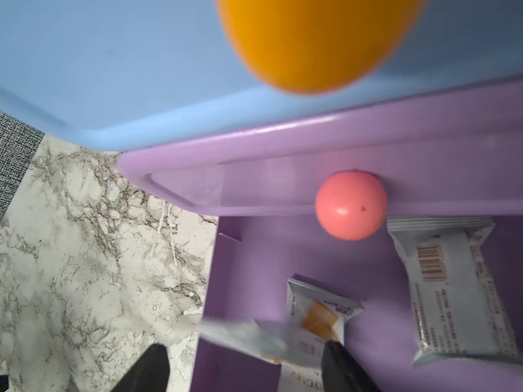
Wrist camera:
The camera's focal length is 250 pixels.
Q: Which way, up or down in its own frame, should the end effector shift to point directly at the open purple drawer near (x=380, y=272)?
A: Down
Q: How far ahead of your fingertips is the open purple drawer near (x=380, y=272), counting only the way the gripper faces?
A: 8.0 cm
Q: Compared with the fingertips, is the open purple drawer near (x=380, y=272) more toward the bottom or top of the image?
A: Top
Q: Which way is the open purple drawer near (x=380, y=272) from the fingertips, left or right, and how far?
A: Right: 9.5 cm
